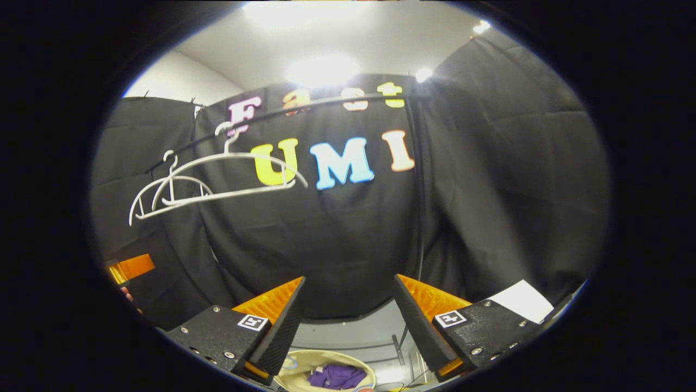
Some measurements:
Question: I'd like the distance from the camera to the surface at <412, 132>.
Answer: about 1128 millimeters

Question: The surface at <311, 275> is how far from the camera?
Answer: about 1071 millimeters

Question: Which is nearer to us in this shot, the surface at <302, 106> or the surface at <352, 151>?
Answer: the surface at <302, 106>

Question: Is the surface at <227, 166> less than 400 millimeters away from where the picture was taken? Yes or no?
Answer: no

